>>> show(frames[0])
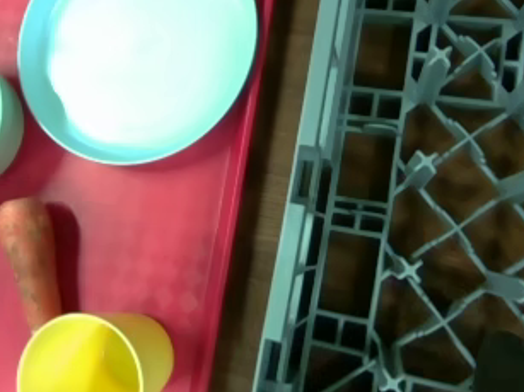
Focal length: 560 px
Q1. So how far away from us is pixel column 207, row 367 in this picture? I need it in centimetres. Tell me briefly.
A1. The camera is 36.3 cm from pixel column 207, row 367.

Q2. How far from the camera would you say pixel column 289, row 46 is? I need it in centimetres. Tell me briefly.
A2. That's 38.3 cm.

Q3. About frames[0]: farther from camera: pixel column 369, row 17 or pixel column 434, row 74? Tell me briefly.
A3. Pixel column 369, row 17, I'd say.

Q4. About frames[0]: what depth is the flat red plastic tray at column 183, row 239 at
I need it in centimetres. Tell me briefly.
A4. It's about 38.4 cm away.

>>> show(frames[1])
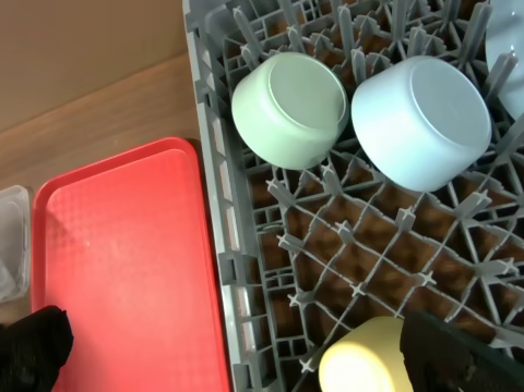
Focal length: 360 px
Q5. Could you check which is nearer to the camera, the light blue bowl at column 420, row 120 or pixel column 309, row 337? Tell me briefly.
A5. The light blue bowl at column 420, row 120 is nearer.

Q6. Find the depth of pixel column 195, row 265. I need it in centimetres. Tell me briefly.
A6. It's roughly 43.8 cm from the lens.

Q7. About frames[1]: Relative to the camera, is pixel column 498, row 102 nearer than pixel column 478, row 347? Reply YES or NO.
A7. NO

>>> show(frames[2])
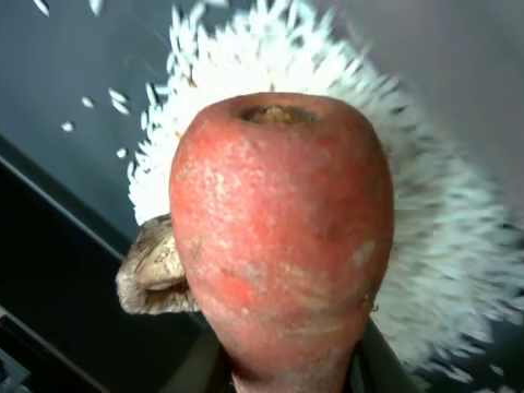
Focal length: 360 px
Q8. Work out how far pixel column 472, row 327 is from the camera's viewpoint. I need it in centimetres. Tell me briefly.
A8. Maybe 10.0 cm.

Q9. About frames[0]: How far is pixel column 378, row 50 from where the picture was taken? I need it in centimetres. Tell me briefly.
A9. 36.7 cm or so.

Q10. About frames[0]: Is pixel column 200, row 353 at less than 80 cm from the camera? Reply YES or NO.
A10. YES

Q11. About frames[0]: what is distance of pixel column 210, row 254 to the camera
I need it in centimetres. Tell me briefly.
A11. 38.0 cm from the camera.

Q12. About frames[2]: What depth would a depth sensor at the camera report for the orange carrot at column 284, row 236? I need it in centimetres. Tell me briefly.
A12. Somewhere near 5.5 cm.

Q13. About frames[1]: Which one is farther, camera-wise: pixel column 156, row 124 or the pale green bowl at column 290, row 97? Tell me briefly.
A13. It would be pixel column 156, row 124.

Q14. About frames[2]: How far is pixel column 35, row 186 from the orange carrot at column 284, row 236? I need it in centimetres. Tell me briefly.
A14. I get 15.2 cm.

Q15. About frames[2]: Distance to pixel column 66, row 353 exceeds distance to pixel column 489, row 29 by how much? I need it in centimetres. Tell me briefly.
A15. Estimated 8.2 cm.

